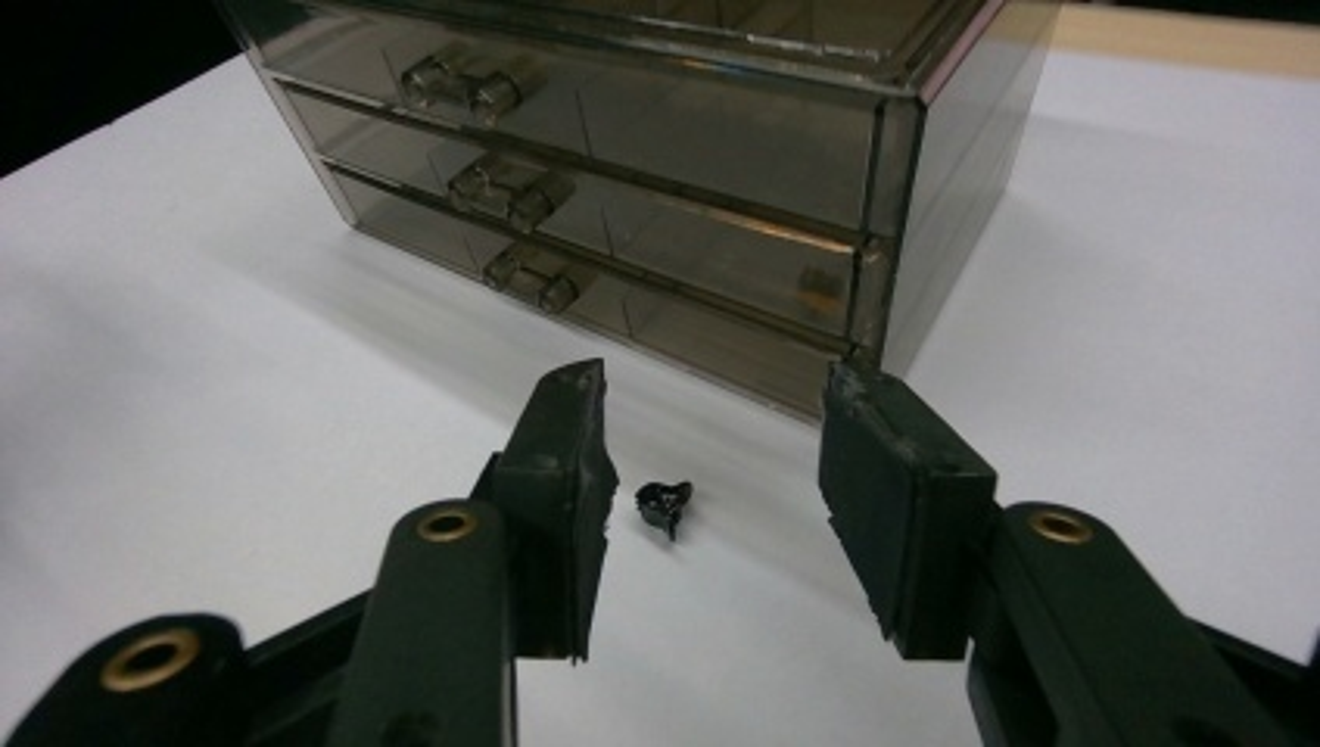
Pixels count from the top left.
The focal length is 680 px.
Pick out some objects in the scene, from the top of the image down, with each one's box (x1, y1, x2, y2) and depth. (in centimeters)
transparent gray drawer box: [221, 0, 1055, 417]; 13.5 cm
small black plastic part: [635, 482, 691, 542]; 17.5 cm

